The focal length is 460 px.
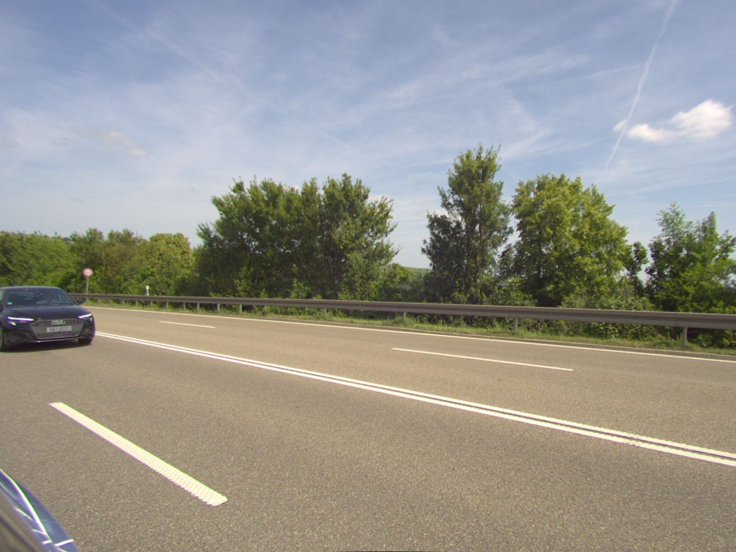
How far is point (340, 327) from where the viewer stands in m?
16.2

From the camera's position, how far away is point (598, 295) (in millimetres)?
15901

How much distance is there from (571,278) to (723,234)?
14.9ft

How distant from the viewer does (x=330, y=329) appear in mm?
15474

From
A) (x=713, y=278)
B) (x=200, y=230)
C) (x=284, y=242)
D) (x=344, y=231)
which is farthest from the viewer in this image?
(x=200, y=230)

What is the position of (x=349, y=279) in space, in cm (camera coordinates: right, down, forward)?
(-85, 16, 2179)

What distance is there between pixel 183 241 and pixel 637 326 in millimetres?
55684

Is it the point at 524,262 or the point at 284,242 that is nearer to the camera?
the point at 524,262

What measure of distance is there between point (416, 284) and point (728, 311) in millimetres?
9671

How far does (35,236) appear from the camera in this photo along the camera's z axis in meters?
53.7

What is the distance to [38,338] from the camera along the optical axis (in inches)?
517

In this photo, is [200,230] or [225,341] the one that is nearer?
[225,341]

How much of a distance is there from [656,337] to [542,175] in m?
7.86

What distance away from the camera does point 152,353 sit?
33.2 feet

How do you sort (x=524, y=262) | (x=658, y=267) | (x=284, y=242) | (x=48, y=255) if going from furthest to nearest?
(x=48, y=255) → (x=284, y=242) → (x=524, y=262) → (x=658, y=267)

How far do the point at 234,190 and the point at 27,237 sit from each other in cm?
4397

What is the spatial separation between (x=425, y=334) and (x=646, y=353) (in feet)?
19.4

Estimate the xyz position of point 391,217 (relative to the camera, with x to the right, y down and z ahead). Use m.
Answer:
(1.32, -3.16, 25.43)

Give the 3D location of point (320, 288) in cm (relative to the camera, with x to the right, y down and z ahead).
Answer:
(-235, 60, 2323)

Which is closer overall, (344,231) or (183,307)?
(344,231)

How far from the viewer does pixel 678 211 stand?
12638mm

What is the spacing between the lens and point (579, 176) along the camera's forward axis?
51.8 ft

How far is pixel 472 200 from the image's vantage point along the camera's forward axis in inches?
683
